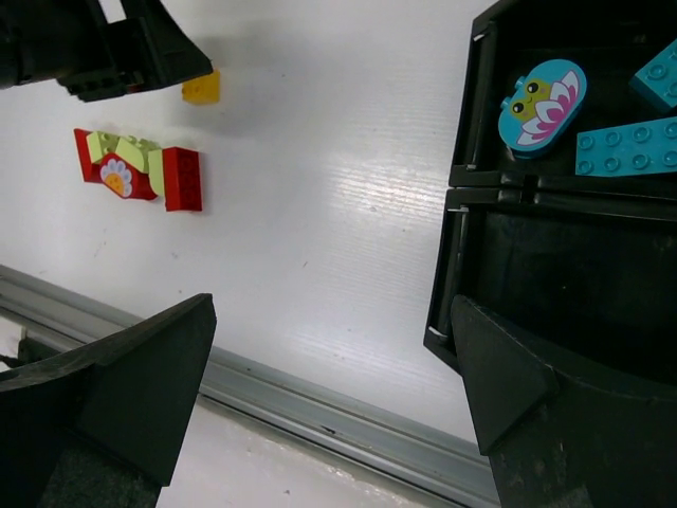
1. Align with the yellow brick located at column 201, row 90: left or right? Tell me briefly.
Left.
